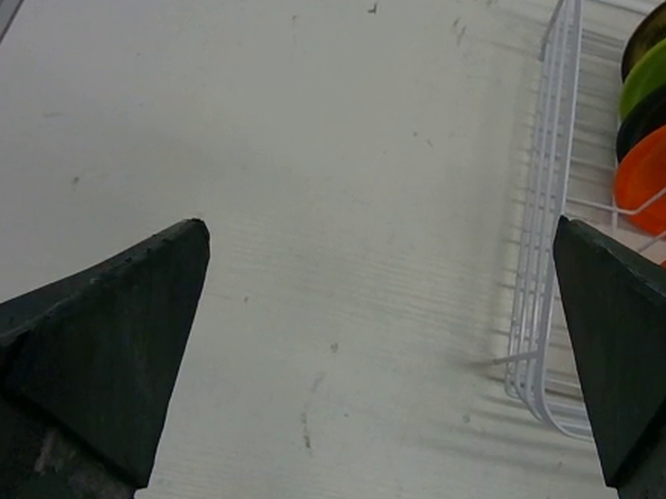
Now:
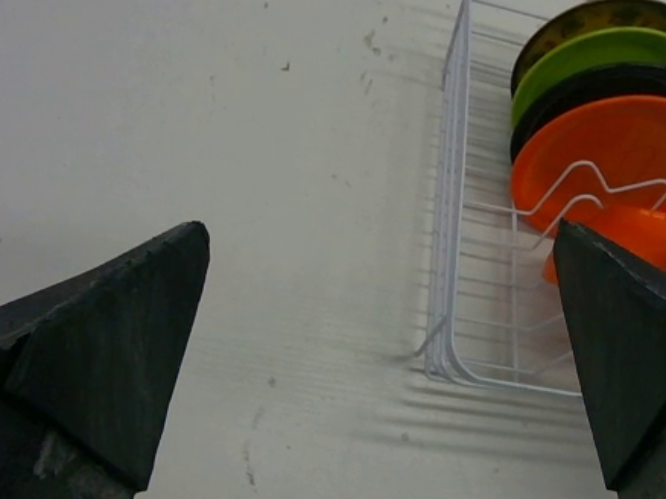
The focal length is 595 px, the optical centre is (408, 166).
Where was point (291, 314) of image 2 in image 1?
[360, 293]
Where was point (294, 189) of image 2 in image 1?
[372, 158]
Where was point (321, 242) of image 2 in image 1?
[397, 218]
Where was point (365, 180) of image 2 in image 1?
[449, 152]
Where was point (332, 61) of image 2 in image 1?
[422, 14]
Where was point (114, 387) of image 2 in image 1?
on the gripper
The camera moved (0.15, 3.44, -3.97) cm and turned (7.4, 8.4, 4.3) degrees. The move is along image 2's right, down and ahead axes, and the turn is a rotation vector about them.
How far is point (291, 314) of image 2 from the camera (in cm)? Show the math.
Match in image 1: (360, 293)
Lens distortion: small
With the camera's turn undone = (360, 293) rotated by (-7.4, -8.4, -4.3) degrees = (280, 387)
Parallax in y = 387 − 314 = 73 px
Pixels from centre = 387 − 166 = 221 px
Depth = (focal length × move down − pixels from centre × move ahead) ÷ parallax = (595 × 3.44 − 221 × (-3.97)) ÷ 73 = (2046.8 − (-877.37)) ÷ 73 = 2924.17 ÷ 73 = 40.1 cm
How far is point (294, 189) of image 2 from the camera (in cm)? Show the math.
Match in image 1: (372, 158)
Lens distortion: small
With the camera's turn undone = (372, 158) rotated by (-7.4, -8.4, -4.3) degrees = (285, 242)
Parallax in y = 242 − 189 = 53 px
Pixels from centre = 242 − 166 = 76 px
Depth = (focal length × move down − pixels from centre × move ahead) ÷ parallax = (595 × 3.44 − 76 × (-3.97)) ÷ 53 = (2046.8 − (-301.72)) ÷ 53 = 2348.52 ÷ 53 = 44.3 cm
